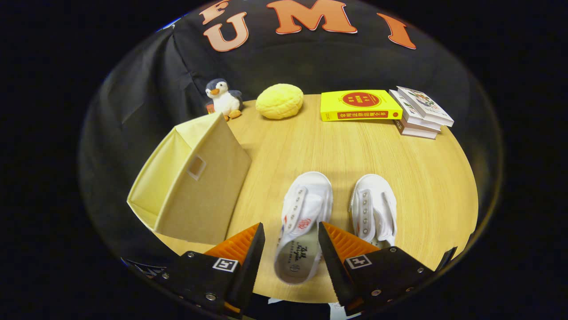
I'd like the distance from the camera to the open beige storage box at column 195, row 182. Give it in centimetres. That's 19.3 cm.
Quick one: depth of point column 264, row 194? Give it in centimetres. I'd say 31.4 cm.
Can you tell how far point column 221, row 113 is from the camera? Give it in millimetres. It's roughly 244 mm from the lens.
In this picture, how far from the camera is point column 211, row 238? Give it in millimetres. About 215 mm.
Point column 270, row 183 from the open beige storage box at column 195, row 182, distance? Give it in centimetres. The distance is about 17.3 cm.
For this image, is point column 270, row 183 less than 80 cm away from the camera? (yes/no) yes
